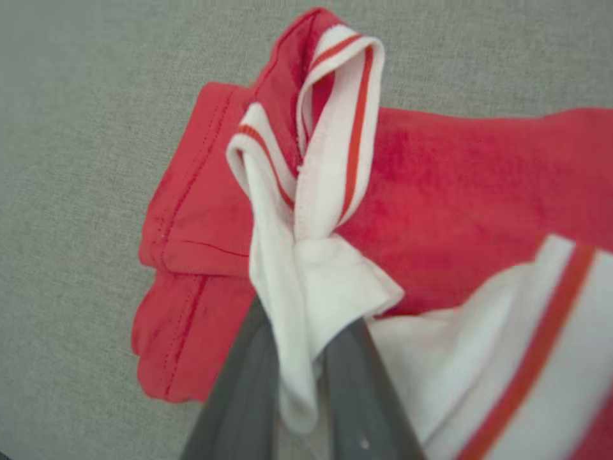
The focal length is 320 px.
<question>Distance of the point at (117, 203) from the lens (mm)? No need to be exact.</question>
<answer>Around 179 millimetres</answer>
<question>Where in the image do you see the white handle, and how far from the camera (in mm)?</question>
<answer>Not visible</answer>
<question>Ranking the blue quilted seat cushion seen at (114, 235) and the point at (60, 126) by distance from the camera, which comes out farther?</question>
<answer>No blue quilted seat cushion in view</answer>
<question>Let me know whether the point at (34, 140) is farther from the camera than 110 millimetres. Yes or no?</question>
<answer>Yes</answer>
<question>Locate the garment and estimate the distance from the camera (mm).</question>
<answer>(442, 191), 137 millimetres</answer>
